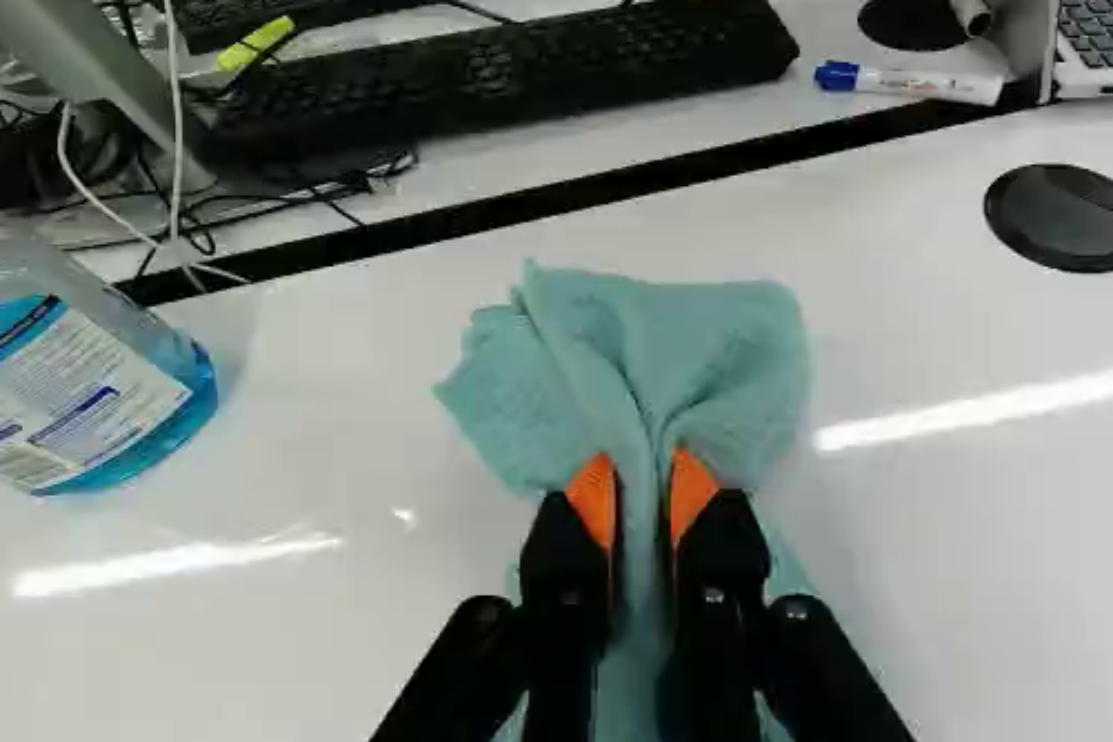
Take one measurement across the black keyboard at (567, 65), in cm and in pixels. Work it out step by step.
Physical size ~ 42.9 cm
Endpoints: (213, 126), (783, 29)
Size in the image = sqrt((783 - 213)**2 + (126 - 29)**2) = 578 px
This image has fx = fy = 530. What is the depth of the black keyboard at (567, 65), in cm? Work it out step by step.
Depth = focal length * physical size / size in the image = 530 * 42.9 / 578 = 39.3 cm
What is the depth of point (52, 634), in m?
0.258
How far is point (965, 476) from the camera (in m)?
0.248
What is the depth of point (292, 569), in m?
0.262
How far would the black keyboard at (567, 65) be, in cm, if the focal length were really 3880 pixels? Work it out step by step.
Depth = focal length * physical size / size in the image = 3880 * 42.9 / 578 = 288.0 cm
